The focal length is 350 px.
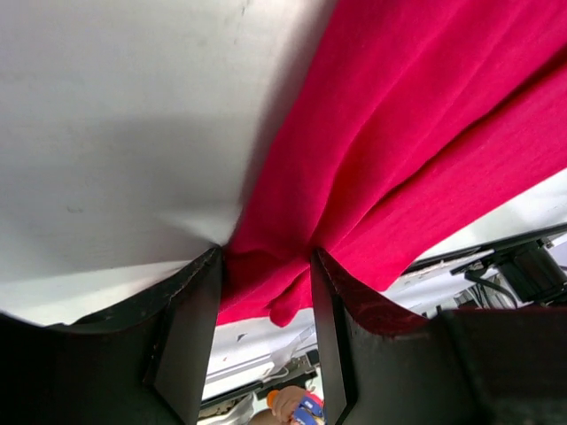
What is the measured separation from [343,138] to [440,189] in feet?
0.312

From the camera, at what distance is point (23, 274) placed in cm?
11.2

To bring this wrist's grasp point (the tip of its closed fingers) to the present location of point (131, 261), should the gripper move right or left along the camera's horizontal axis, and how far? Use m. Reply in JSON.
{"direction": "left", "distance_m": 0.048}

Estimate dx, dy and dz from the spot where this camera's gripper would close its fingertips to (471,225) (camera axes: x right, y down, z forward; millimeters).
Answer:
(163, -9, 130)

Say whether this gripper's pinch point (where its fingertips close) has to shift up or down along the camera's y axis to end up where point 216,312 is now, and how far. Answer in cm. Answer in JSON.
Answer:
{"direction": "down", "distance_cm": 2.3}

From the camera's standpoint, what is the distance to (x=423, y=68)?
0.320 feet

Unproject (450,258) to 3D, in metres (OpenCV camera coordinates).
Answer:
(0.184, 0.045, 0.367)

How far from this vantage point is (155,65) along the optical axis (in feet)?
0.214

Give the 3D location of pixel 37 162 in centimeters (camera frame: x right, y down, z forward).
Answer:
(-5.3, -1.2, 7.6)

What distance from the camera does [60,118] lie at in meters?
0.069

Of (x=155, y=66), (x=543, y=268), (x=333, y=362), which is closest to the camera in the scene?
(x=155, y=66)

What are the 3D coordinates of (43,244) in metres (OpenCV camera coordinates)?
(-0.069, 0.009, 0.101)

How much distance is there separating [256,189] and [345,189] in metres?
0.036

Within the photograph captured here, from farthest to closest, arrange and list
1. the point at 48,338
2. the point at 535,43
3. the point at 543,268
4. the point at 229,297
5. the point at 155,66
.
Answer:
the point at 543,268
the point at 229,297
the point at 535,43
the point at 155,66
the point at 48,338

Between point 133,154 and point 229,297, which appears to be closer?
point 133,154

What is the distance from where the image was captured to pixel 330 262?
0.398ft

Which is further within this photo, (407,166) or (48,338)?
(407,166)

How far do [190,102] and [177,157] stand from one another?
18 mm

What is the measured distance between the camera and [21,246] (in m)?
0.099

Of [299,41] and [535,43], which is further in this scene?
[535,43]

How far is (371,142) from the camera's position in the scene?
117 mm

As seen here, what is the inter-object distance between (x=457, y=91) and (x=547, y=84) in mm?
50

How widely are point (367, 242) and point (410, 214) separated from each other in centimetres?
2.8

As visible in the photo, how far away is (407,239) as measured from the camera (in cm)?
21.7

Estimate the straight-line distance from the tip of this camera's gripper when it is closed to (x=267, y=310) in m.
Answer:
0.079

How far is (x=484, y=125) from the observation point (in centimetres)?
13.5

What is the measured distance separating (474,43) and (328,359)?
3.68 inches
